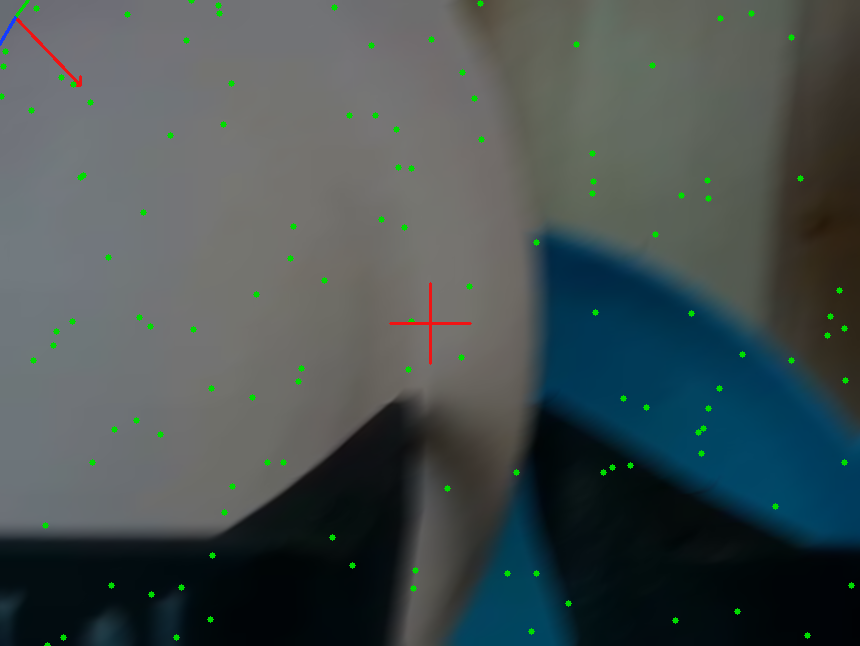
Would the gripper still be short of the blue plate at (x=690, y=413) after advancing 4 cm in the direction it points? Nope
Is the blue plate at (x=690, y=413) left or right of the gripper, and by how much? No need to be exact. 5 cm right
